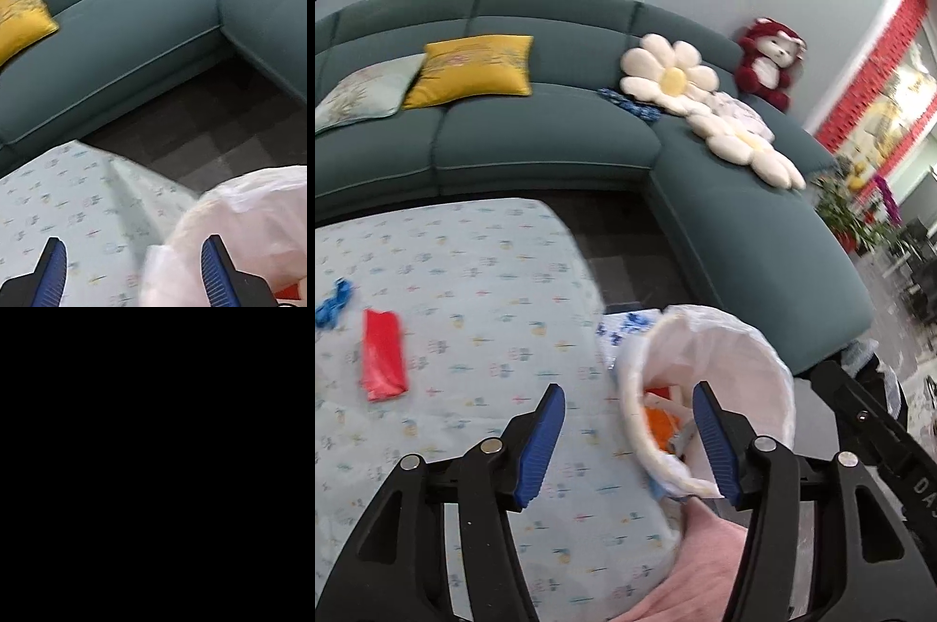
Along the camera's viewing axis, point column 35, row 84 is 910mm out.
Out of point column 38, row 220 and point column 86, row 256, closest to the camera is point column 86, row 256.
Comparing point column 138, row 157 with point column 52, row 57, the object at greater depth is point column 138, row 157.
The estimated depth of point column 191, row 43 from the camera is 925mm.
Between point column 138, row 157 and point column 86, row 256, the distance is 760mm.
